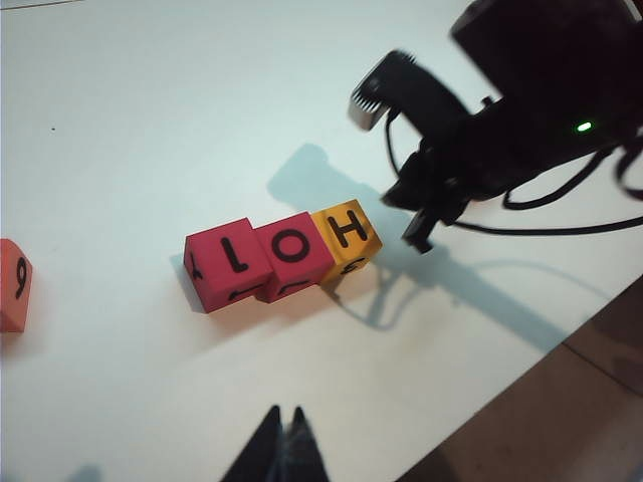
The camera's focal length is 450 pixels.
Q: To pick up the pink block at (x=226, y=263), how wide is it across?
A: Looks like 5.9 cm.
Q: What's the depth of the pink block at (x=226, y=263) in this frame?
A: It's about 32.4 cm away.
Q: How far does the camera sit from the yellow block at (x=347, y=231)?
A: Somewhere near 36.9 cm.
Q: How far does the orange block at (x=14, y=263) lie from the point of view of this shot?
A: Its depth is about 31.2 cm.
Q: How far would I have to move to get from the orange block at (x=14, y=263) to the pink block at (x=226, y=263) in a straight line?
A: It comes to 14.2 cm.
